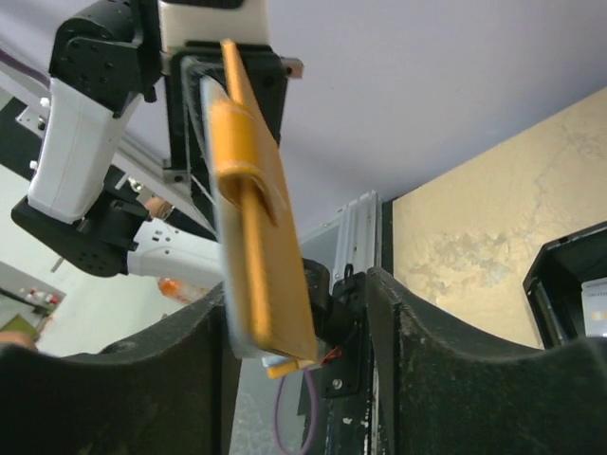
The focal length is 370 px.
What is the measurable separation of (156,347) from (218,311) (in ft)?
0.09

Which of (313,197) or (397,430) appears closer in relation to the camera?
(397,430)

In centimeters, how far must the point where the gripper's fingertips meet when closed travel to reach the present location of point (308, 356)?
3.7

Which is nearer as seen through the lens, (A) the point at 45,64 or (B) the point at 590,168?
(B) the point at 590,168

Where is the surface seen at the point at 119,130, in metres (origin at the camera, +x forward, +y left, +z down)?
(0.346, 0.178, -0.096)

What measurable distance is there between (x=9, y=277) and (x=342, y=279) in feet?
8.42

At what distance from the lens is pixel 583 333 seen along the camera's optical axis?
339 millimetres

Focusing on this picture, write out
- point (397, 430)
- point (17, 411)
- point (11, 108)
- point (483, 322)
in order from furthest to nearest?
point (11, 108) > point (483, 322) > point (397, 430) > point (17, 411)

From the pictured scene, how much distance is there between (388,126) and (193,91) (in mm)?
494

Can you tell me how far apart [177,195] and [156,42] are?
0.54m

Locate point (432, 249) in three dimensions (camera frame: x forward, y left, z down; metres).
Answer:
(0.555, -0.182, 0.026)

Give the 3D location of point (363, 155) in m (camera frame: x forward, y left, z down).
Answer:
(0.684, -0.099, -0.141)

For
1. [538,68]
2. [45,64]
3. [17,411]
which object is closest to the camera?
[17,411]

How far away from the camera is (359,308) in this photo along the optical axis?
579 mm

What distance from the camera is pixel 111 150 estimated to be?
36.3 centimetres

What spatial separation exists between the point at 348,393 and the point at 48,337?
2539mm

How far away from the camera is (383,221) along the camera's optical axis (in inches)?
27.02

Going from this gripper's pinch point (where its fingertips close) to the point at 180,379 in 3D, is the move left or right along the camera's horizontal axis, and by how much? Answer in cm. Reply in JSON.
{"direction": "left", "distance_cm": 2.2}

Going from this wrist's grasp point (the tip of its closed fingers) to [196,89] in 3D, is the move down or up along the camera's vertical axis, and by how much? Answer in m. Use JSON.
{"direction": "up", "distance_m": 0.089}

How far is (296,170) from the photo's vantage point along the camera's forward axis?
730mm

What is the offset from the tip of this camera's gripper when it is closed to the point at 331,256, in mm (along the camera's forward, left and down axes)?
(590, -44, 31)

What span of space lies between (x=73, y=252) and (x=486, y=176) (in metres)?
0.57

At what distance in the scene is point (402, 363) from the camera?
8.3 cm

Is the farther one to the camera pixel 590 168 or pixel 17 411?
pixel 590 168

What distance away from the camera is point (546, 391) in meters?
0.04

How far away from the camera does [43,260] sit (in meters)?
2.43

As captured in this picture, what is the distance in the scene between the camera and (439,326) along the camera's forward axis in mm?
85
